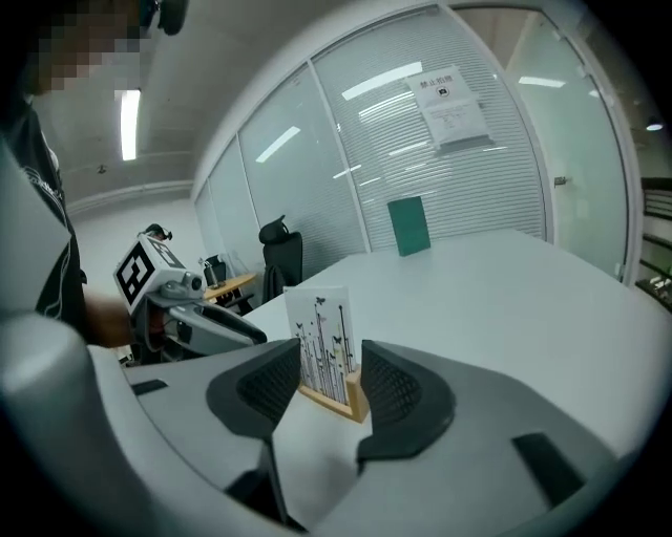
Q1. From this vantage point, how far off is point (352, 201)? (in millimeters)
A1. 1002 mm

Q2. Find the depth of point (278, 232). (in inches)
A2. 44.5 in

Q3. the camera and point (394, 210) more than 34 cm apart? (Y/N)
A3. Y

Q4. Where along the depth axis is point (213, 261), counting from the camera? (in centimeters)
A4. 237.8 cm

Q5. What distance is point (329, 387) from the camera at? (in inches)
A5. 6.1 in

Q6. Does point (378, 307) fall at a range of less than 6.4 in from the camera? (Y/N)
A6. N

